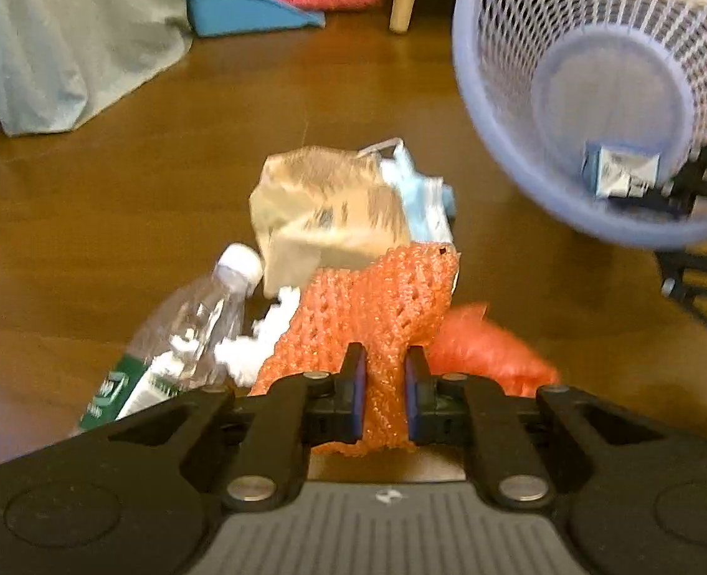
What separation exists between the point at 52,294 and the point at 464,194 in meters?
0.384

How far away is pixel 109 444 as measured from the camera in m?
0.072

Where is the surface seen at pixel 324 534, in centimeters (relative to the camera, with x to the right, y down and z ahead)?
(-0.4, 3.3, 5.6)

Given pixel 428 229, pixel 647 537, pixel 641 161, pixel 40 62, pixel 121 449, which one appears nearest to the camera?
pixel 647 537

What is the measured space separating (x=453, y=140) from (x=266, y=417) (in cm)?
41.7

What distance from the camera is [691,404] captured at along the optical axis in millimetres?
254

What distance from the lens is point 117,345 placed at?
327 mm

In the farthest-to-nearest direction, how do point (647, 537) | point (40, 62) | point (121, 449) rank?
point (40, 62) > point (121, 449) > point (647, 537)

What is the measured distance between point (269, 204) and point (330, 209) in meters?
0.050

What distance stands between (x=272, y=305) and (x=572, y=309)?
0.218m

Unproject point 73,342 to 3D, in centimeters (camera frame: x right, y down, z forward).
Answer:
(-22.8, 4.9, 33.1)

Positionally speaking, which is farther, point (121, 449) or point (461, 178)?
point (461, 178)

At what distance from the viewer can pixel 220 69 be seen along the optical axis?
598 millimetres

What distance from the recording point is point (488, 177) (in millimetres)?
409

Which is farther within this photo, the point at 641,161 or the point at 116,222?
the point at 116,222

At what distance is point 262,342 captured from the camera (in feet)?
0.906

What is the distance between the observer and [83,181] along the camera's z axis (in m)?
0.462

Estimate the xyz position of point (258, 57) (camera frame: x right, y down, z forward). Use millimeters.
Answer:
(-144, -327, 610)

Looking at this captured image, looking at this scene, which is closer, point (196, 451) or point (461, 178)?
point (196, 451)

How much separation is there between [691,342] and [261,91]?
1.758ft

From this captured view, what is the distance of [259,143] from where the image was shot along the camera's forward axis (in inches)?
18.50

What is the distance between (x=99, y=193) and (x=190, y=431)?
0.455 meters

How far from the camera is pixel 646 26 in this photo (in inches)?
12.17
